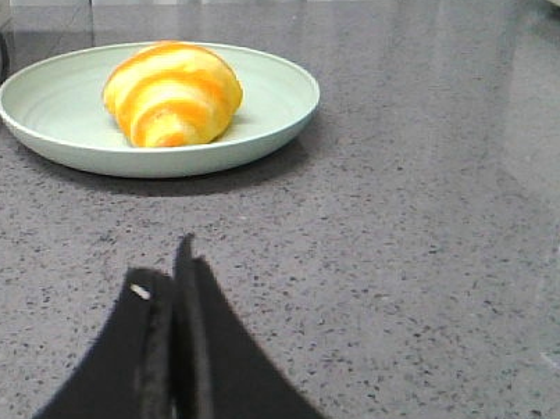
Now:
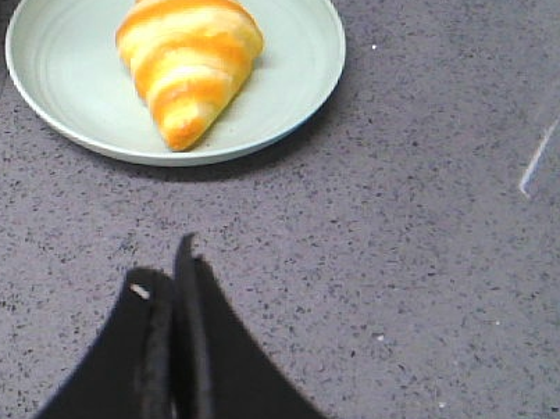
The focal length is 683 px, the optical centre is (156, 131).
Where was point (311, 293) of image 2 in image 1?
[305, 267]
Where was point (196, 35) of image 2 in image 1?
[176, 70]
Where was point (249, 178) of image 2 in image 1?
[234, 192]
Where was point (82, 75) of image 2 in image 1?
[69, 132]
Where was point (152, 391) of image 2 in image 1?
on the gripper
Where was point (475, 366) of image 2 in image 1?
[495, 317]
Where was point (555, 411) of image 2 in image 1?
out of view
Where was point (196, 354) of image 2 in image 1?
on the gripper
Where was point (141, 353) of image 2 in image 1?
on the gripper
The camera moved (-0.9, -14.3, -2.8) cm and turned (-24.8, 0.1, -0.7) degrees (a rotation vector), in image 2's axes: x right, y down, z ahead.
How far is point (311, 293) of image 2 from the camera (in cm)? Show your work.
Match in image 1: (305, 267)
Lens distortion: small
Without the rotation = (305, 267) rotated by (24.8, -0.1, 0.7) degrees = (305, -32)
Disparity in y = -32 - 293 = -325 px
Pixels from centre = -32 - 131 = -163 px
Depth = (focal length * move down - pixels from centre * move ahead) / disparity = (683 * (-14.3) - (-163) * (-2.8)) / (-325) = (-9766.9 - 456.4) / (-325) = -10223.3 / (-325) = 31.5 cm
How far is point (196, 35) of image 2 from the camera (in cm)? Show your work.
Match in image 1: (176, 70)
Lens distortion: small
Without the rotation = (176, 70) rotated by (24.8, -0.1, 0.7) degrees = (181, -261)
Disparity in y = -261 - 35 = -296 px
Pixels from centre = -261 - 131 = -392 px
Depth = (focal length * move down - pixels from centre * move ahead) / disparity = (683 * (-14.3) - (-392) * (-2.8)) / (-296) = (-9766.9 - 1097.6) / (-296) = -10864.5 / (-296) = 36.7 cm
